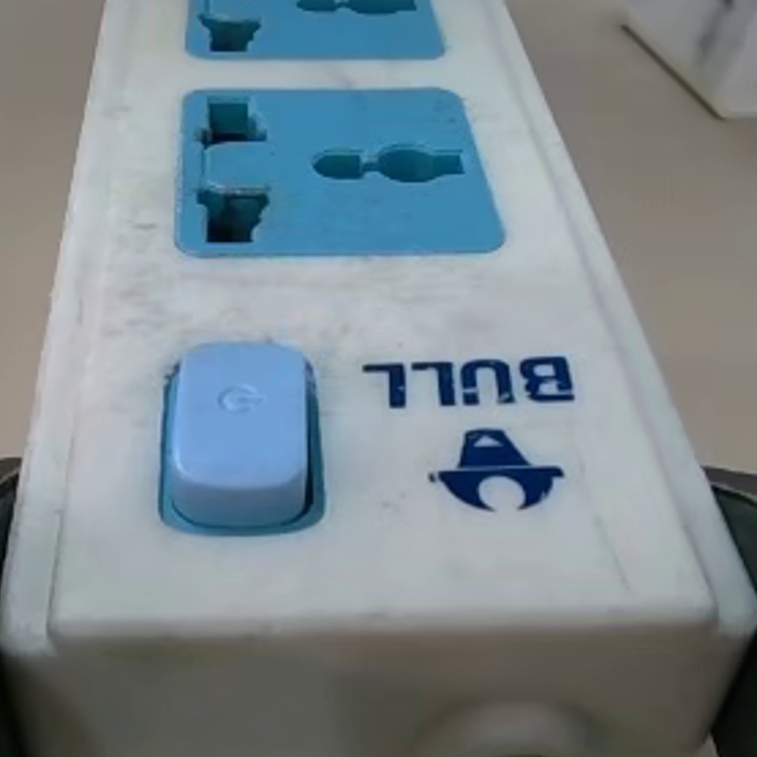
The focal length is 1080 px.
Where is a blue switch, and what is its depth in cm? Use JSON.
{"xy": [240, 396], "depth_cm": 8.1}
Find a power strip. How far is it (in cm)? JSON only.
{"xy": [368, 524], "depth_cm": 7.8}
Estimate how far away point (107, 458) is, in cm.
8.2
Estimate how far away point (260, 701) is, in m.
0.076
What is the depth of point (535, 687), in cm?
7.7
